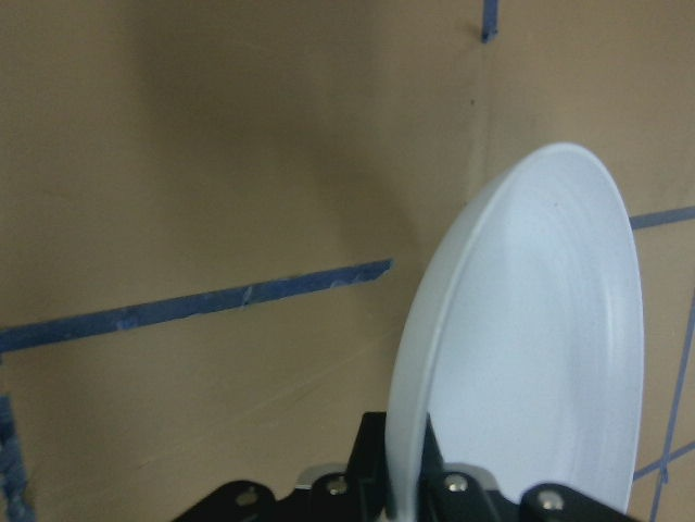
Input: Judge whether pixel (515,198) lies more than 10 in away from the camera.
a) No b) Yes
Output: a
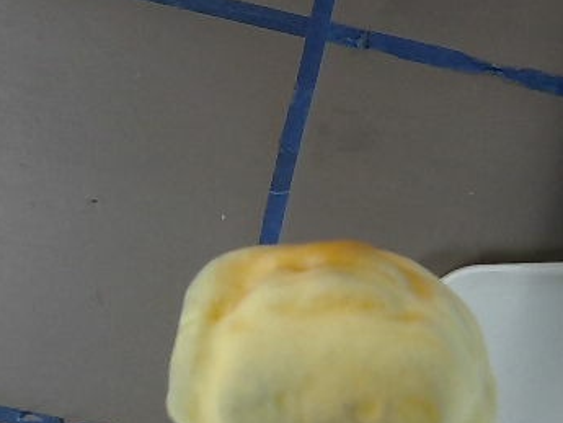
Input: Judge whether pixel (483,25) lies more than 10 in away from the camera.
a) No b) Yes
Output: b
